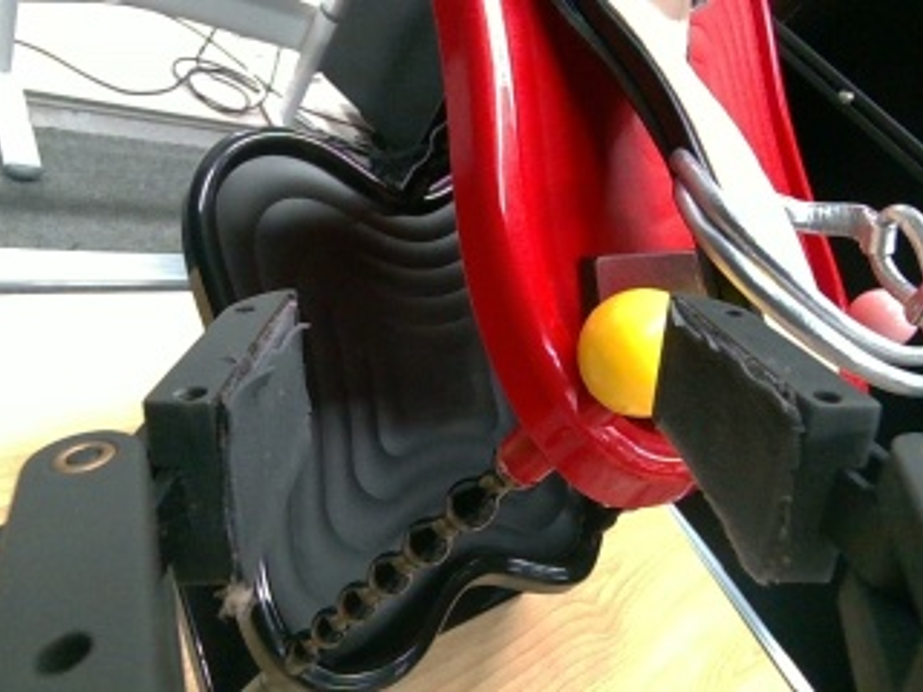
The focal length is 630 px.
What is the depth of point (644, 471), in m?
0.176
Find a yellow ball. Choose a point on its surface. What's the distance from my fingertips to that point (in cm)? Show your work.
Where the fingertips would meet: pixel (471, 319), depth ~ 10.8 cm
Yellow ball: pixel (624, 324), depth ~ 15.0 cm
Ahead = object depth - fingertip depth = 15.0 - 10.8 = 4.2 cm
Right of the fingertips ~ 3.9 cm
Down from the fingertips ~ -0.1 cm
Straight-line distance = sqrt(ahead**2 + right**2 + down**2) = sqrt(4.2**2 + 3.9**2 + (-0.1)**2) = 5.7 cm
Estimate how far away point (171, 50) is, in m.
1.918
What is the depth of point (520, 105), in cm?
18.2
